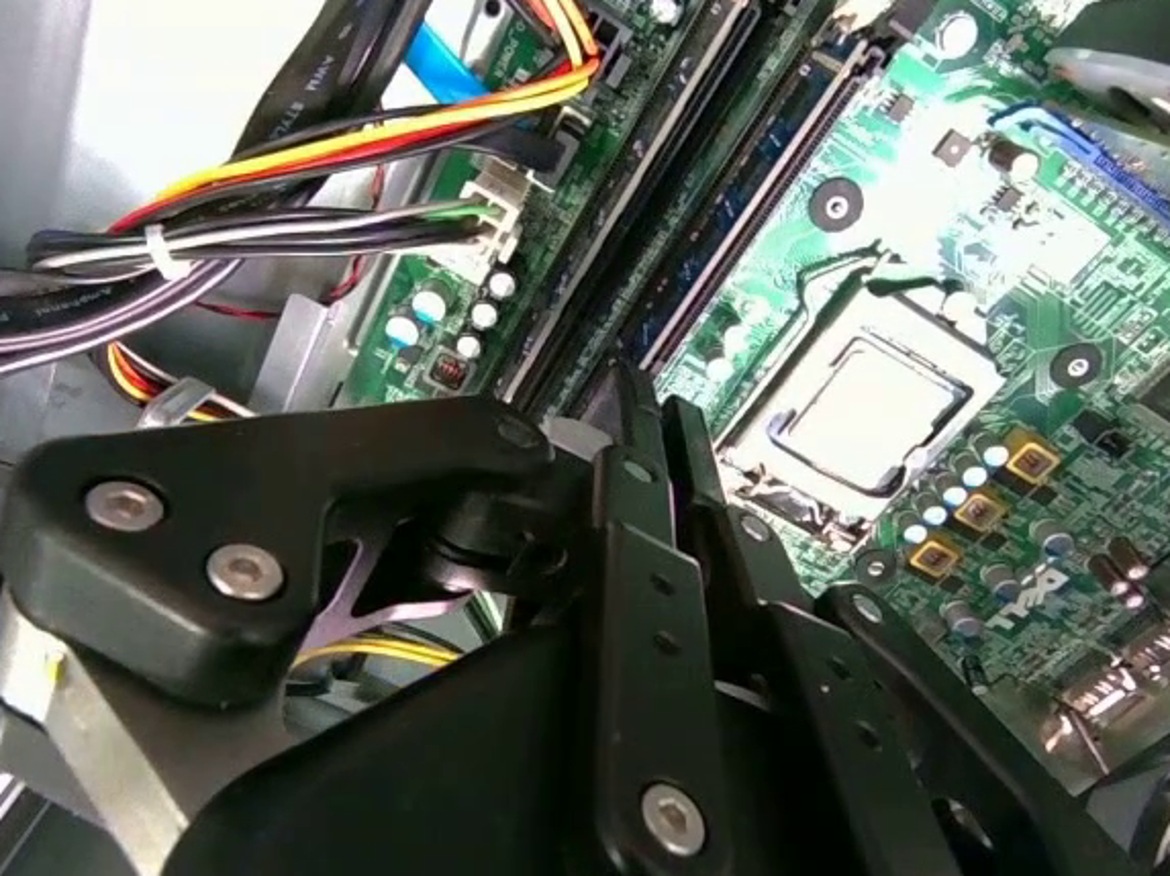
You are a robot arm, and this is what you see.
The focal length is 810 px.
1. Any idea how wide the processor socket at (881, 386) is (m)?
0.063 m
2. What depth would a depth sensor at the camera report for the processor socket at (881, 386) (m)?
0.198 m
